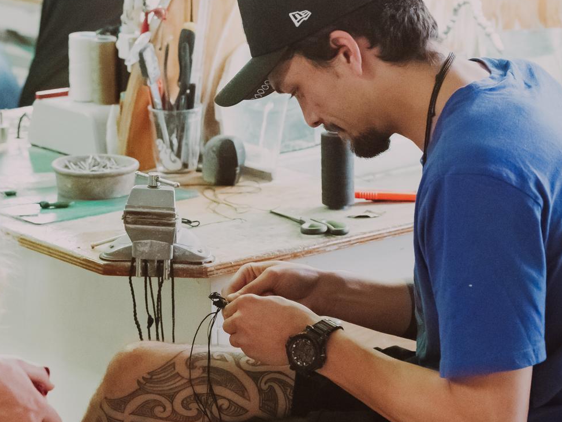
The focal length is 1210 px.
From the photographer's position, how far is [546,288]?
4.41 feet

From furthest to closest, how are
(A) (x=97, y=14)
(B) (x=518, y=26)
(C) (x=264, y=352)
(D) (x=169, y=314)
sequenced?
(A) (x=97, y=14) → (B) (x=518, y=26) → (D) (x=169, y=314) → (C) (x=264, y=352)

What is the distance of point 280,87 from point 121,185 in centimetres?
64

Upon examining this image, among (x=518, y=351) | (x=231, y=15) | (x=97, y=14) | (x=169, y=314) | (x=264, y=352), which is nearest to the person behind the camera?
(x=518, y=351)

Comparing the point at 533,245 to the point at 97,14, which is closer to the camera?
the point at 533,245

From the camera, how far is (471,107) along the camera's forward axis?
4.48 ft

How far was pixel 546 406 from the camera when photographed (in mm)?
1411

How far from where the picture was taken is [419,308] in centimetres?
159

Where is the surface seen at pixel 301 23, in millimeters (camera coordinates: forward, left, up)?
(1489, -26, 230)

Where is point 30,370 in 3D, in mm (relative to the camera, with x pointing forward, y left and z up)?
(1397, 292, -187)

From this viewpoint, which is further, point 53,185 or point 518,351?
point 53,185

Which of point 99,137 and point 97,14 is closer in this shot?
point 99,137

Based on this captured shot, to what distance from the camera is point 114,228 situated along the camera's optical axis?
1969 millimetres

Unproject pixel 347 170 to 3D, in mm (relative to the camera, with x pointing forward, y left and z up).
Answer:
(2084, -113, 70)

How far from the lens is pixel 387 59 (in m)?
1.49

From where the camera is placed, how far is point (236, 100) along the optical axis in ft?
5.27

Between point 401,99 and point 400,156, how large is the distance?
1.12 m

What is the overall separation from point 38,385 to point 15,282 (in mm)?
797

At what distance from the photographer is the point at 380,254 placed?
6.61 feet

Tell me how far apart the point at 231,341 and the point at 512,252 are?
438 millimetres

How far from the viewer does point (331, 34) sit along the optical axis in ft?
4.87

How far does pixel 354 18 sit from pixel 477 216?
344 mm

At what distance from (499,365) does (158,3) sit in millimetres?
1246
